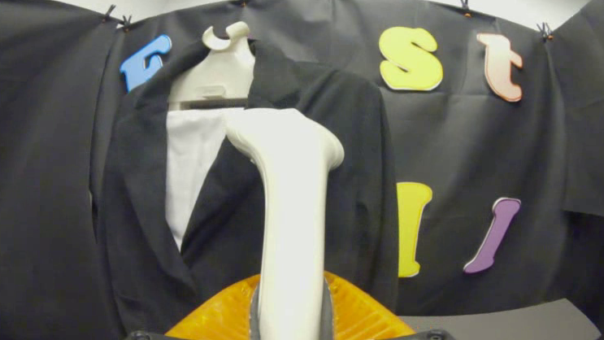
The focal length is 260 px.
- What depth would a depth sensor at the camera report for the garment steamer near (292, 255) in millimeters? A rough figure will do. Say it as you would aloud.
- one hundred fourteen millimetres
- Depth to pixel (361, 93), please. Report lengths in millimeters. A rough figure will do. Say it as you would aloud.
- two hundred eighty-two millimetres
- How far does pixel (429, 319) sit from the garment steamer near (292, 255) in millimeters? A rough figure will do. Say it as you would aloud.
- five hundred eleven millimetres
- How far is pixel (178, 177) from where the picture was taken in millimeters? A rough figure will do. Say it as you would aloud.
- two hundred eighty-eight millimetres
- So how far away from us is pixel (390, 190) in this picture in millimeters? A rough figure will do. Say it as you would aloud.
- two hundred sixty-four millimetres
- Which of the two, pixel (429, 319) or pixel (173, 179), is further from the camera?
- pixel (429, 319)
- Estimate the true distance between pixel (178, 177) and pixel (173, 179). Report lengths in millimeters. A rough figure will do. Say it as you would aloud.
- eight millimetres
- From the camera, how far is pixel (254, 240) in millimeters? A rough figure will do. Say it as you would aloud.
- two hundred fifty-one millimetres
